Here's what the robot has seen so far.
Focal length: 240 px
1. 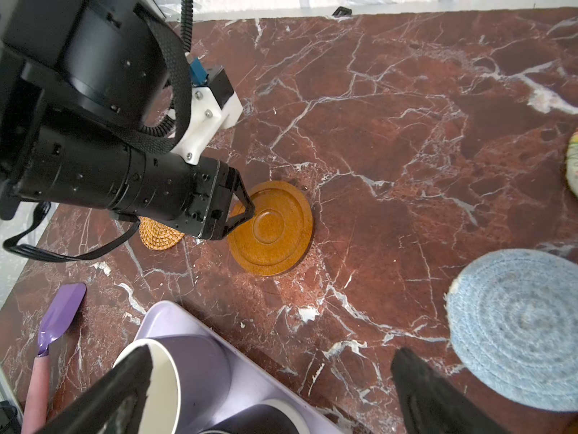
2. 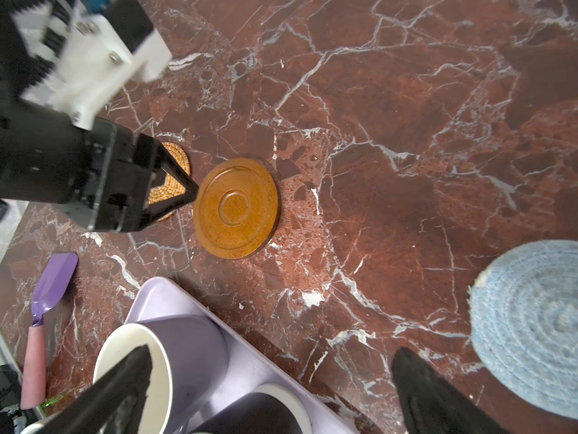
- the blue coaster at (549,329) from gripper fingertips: 0.206 m.
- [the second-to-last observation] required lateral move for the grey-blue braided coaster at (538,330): Right.
